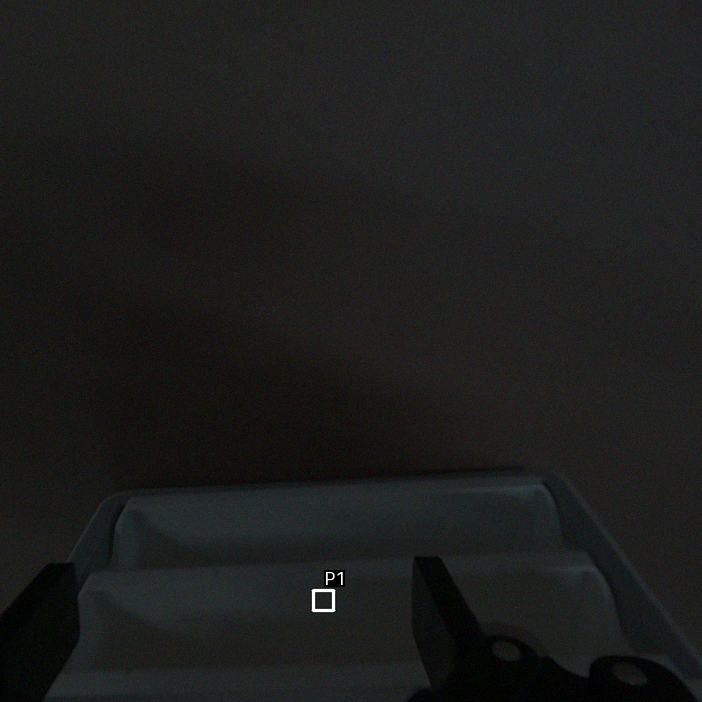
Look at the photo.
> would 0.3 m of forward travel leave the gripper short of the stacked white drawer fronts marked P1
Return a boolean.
False
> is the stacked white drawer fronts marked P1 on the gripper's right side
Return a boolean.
True
